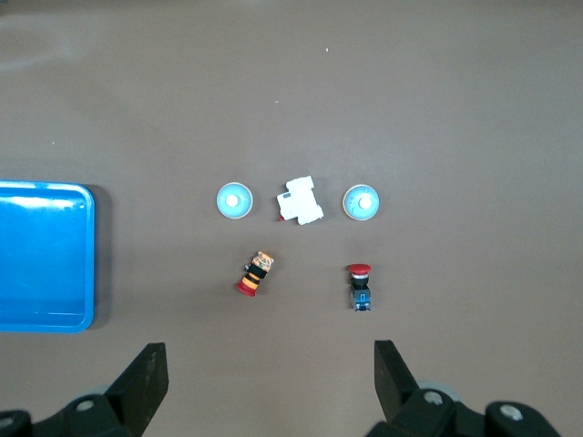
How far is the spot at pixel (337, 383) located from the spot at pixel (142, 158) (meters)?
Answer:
Roughly 0.549 meters.
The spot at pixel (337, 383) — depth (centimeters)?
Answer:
Roughly 66.2 centimeters.
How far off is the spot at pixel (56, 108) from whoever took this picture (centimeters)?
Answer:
Roughly 62.1 centimeters.
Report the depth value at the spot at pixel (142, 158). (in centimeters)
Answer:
Roughly 62.9 centimeters.
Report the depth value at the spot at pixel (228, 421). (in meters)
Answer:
Roughly 0.664 meters.
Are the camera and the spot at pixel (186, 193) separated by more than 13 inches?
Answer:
Yes.
